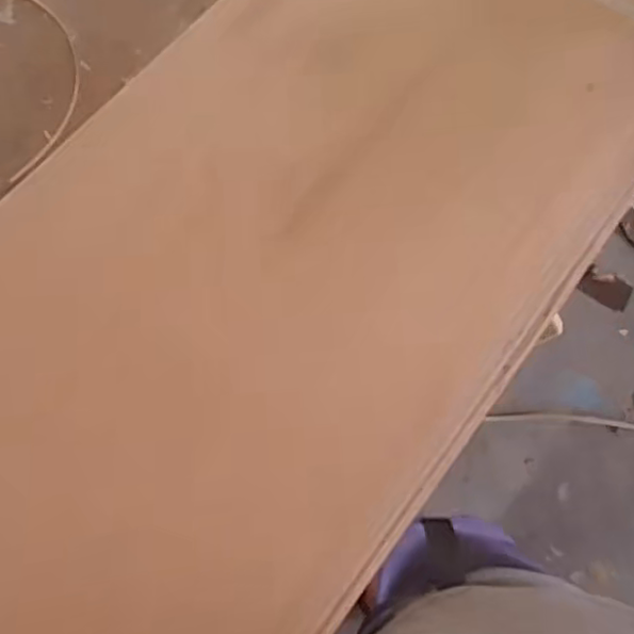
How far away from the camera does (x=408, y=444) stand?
0.405 m

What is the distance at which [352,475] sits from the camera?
0.404m

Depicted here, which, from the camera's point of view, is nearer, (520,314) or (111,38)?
(520,314)

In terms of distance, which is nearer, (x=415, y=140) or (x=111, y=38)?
(x=415, y=140)

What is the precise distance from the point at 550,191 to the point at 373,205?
0.124 metres

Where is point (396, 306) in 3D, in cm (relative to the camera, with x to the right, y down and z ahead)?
(5.1, -1.1, 41.4)

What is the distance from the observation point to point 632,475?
1.351 metres

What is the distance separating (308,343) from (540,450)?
41.75 inches

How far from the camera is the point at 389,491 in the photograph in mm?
402

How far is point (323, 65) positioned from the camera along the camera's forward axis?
0.450 meters

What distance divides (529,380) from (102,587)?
1076 mm

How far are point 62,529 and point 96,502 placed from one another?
0.075 feet

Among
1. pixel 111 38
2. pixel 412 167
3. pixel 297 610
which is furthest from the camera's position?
pixel 111 38

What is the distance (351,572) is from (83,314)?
0.710 ft

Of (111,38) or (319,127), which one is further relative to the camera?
(111,38)

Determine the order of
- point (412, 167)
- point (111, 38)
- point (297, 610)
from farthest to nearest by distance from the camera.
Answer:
1. point (111, 38)
2. point (412, 167)
3. point (297, 610)

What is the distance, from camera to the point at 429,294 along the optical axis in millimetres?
416

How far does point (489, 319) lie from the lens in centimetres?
42.0

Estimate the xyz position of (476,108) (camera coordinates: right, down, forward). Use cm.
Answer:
(11.9, -15.5, 45.4)

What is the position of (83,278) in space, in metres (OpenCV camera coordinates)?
(-0.144, -0.028, 0.415)

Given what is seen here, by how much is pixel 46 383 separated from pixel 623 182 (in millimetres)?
397

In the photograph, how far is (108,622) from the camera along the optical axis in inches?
16.31

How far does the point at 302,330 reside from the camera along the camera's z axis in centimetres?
41.1
